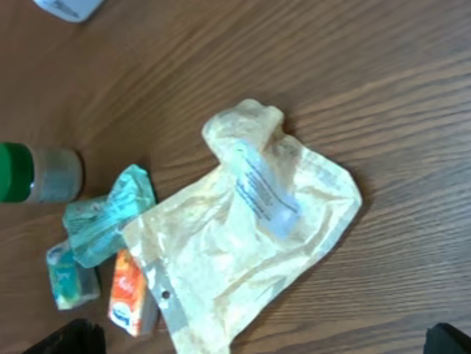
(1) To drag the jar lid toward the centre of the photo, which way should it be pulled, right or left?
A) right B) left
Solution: A)
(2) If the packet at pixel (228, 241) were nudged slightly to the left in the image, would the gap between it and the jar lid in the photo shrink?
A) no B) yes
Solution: B)
